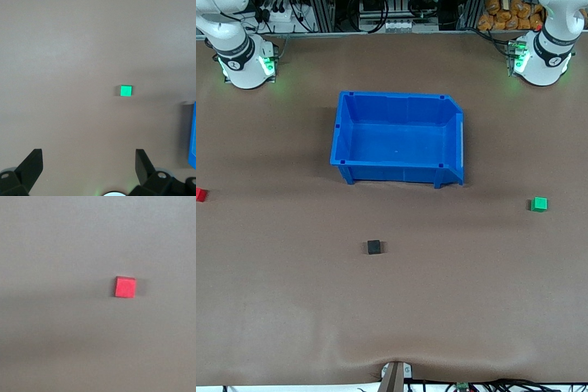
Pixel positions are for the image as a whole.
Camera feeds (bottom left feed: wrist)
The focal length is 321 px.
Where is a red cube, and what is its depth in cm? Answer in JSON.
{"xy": [123, 287], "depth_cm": 61.1}
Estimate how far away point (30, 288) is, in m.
0.65
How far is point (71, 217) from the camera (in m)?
0.61
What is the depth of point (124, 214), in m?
0.61
